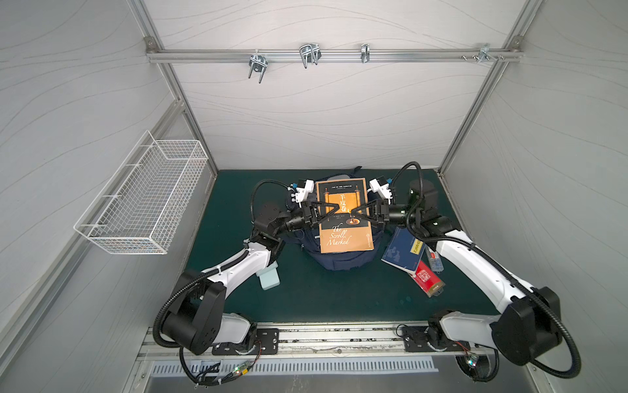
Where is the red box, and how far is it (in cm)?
(428, 281), 88.0 cm
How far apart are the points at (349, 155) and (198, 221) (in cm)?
78.5
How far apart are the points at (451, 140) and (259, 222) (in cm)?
100.4
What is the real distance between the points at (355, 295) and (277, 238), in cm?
38.9
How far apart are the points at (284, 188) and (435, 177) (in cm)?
87.5
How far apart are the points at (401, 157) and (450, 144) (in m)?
0.23
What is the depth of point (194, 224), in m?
1.08
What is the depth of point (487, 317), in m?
0.53
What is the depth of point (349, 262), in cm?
87.0
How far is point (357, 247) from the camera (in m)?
0.66
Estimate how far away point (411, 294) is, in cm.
85.9
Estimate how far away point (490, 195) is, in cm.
82.3
